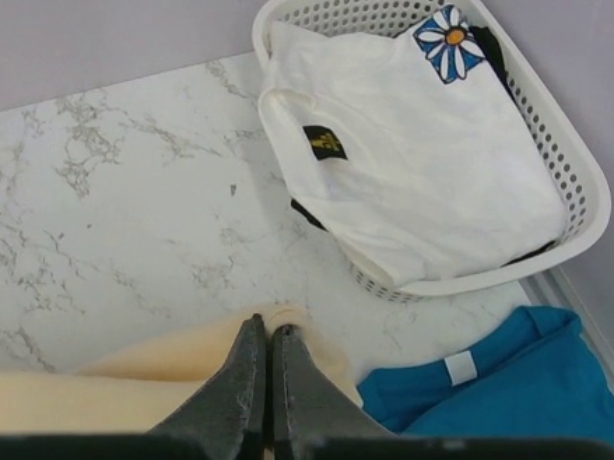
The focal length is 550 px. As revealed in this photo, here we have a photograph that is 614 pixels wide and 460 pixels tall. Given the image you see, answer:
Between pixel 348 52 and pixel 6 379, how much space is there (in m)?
0.429

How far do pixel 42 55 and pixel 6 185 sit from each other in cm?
13.5

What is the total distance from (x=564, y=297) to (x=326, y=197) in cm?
27.4

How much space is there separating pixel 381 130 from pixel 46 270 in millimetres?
336

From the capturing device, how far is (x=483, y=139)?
524mm

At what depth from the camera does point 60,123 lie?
1.875 feet

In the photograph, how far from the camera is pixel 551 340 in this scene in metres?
0.462

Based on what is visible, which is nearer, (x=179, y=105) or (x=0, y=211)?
(x=0, y=211)

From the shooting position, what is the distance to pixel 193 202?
1.753 feet

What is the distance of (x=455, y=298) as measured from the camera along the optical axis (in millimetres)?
502

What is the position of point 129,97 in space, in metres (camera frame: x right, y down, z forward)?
(-0.194, -0.145, 0.594)

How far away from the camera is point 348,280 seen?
50.4 centimetres

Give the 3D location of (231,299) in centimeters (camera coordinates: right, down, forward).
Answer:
(-6.8, 6.3, 48.7)

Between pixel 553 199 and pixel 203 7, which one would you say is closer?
pixel 553 199

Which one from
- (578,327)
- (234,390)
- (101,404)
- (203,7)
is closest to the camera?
(234,390)

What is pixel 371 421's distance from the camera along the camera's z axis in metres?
0.082

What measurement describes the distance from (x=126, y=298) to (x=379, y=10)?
403 millimetres

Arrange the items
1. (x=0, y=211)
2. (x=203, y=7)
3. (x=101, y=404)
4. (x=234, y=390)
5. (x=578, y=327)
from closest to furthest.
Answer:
1. (x=234, y=390)
2. (x=101, y=404)
3. (x=578, y=327)
4. (x=0, y=211)
5. (x=203, y=7)

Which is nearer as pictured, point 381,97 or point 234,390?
point 234,390

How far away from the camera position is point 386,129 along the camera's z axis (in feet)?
1.716

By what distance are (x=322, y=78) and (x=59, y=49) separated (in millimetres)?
265

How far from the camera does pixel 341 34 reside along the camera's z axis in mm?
571

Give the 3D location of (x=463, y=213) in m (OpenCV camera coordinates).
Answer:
(0.136, -0.014, 0.487)
